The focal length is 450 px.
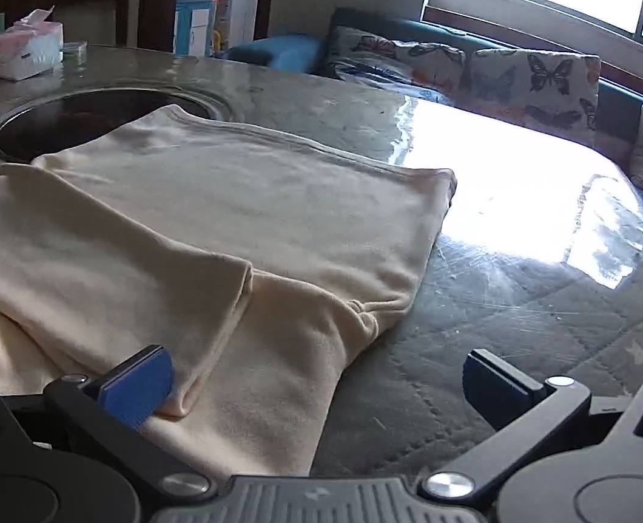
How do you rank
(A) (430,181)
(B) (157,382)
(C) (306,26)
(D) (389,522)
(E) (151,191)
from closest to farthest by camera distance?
(D) (389,522)
(B) (157,382)
(E) (151,191)
(A) (430,181)
(C) (306,26)

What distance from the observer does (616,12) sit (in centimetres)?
208.2

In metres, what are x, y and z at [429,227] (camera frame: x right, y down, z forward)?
(0.069, -0.021, 0.283)

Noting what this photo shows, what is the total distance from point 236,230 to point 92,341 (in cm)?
11.7

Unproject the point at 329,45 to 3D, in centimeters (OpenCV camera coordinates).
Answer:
(3.6, -98.5, 189.5)

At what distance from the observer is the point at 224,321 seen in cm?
17.9

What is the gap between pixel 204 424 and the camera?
0.476 feet

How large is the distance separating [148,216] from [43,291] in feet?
0.303

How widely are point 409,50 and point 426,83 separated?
169mm

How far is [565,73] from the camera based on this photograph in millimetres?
1639

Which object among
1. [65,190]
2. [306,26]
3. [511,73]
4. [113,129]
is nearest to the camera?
[65,190]

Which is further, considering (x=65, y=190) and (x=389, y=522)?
(x=65, y=190)

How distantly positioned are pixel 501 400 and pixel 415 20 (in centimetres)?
223.4

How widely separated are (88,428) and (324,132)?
1.319 feet

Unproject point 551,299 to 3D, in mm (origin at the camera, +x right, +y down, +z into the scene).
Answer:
(143, 24, 254)

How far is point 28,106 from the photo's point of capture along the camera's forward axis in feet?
1.398

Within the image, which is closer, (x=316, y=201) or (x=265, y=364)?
(x=265, y=364)

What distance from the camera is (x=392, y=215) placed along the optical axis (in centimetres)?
29.7

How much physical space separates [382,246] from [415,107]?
39.3 centimetres

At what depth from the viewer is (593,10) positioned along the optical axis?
84.14 inches

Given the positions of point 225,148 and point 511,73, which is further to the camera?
point 511,73

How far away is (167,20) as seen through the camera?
94.37 inches

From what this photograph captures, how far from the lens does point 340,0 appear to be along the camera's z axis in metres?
1.965
